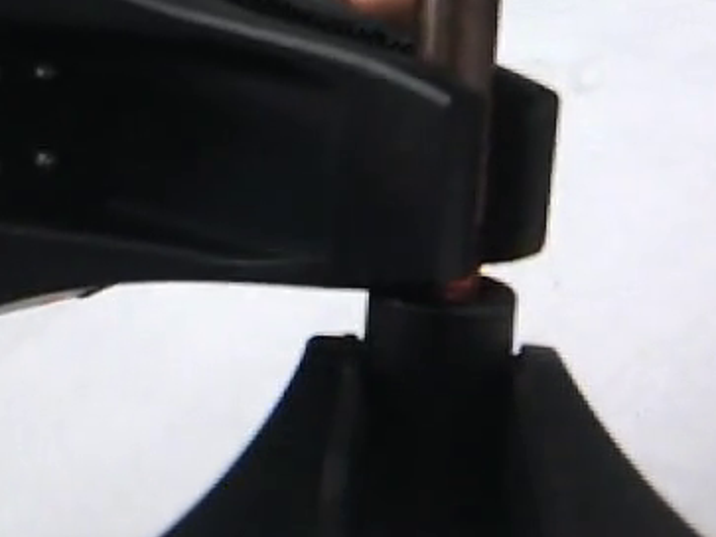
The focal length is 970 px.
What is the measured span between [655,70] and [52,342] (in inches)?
16.64

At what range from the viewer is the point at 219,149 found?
115mm

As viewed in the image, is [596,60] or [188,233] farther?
[596,60]

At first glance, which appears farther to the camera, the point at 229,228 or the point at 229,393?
the point at 229,393

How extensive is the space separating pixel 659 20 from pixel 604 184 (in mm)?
184

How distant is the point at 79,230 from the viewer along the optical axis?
0.419ft

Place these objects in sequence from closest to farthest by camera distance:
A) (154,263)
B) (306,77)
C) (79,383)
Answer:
(306,77) → (154,263) → (79,383)

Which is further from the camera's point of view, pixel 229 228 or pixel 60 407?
pixel 60 407

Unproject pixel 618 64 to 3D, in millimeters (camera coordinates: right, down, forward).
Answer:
(171, -134, 619)

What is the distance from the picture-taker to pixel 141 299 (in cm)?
64.3

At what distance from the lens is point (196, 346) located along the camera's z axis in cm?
57.6

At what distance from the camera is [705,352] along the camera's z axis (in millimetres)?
410

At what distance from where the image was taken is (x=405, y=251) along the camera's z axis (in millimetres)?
106

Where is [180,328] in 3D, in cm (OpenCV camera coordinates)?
(-10.5, 3.5, 59.8)

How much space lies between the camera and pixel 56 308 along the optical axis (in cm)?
67.8

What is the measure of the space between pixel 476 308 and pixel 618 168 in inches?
17.72

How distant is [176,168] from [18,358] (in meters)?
0.569

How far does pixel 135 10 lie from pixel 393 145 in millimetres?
33

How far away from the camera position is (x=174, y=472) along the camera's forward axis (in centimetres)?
49.8

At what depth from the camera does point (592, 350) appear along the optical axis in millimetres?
439

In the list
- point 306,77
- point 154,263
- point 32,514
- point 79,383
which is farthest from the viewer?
point 79,383

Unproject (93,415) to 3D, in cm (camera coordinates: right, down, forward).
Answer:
(-14.6, 8.0, 56.7)

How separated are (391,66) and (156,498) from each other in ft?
1.382
